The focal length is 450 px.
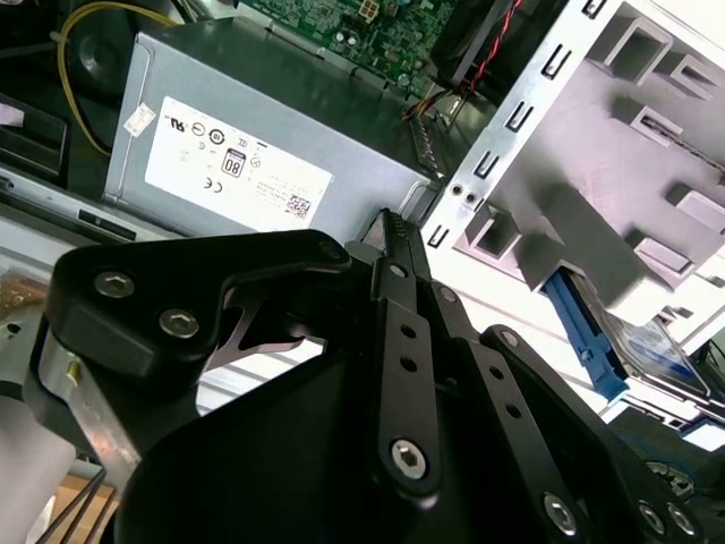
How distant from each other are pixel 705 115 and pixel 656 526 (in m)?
0.354

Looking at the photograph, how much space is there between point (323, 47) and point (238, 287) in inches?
10.18

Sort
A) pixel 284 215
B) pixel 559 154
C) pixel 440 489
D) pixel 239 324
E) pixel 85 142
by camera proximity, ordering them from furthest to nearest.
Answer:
1. pixel 559 154
2. pixel 85 142
3. pixel 284 215
4. pixel 239 324
5. pixel 440 489

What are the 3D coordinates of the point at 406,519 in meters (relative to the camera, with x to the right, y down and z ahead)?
(0.006, 0.034, 0.060)

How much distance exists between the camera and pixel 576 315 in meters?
0.319

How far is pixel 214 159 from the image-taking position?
200mm

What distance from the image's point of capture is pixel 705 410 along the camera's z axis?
0.900 feet

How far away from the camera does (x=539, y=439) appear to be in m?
0.081

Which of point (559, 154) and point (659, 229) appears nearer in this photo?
point (559, 154)

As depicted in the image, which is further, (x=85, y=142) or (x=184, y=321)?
(x=85, y=142)

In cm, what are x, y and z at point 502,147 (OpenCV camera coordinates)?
(5.6, -4.8, 17.9)

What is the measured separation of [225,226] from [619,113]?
288mm

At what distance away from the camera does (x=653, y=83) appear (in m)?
0.313

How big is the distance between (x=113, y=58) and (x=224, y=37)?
14.2 cm

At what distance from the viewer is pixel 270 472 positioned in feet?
0.206

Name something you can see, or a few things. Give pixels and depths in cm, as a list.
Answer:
- disk [650,340]: 32.0 cm

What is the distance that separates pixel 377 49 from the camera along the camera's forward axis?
301 millimetres

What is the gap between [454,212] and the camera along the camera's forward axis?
0.195 metres
